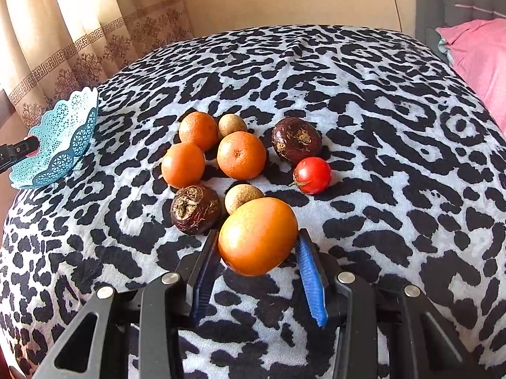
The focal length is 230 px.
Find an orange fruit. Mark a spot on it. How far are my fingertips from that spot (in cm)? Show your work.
Where the fingertips would meet: pixel (260, 239), depth ≈ 12.9 cm
Orange fruit: pixel (259, 236), depth ≈ 10.0 cm
Forward = object depth - fingertip depth = 10.0 - 12.9 = -2.9 cm
Right of the fingertips ≈ -0.1 cm
Down from the fingertips ≈ -1.0 cm
Straight-line distance = √(forward² + right² + down²) = √((-2.9)² + (-0.1)² + (-1.0)²) = 3.1 cm
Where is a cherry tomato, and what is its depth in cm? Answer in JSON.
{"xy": [312, 174], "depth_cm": 15.7}
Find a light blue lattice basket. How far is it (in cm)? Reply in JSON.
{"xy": [72, 136], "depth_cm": 20.9}
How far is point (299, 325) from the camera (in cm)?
11.2
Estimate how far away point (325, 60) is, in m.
0.295
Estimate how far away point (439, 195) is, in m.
0.143
